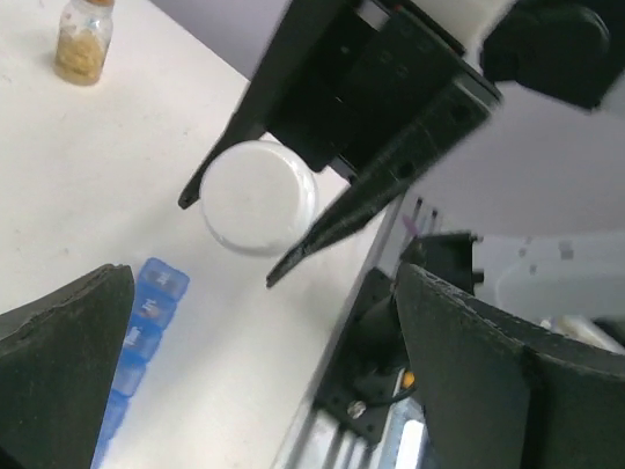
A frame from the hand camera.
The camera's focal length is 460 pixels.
Determine the left-right offset of the small amber jar near x=85, y=29 from the fingertips. I need it in m.
0.181 meters left
How far is the small amber jar near x=85, y=29 from where the picture was taken? I need it in m.
approx. 0.449 meters
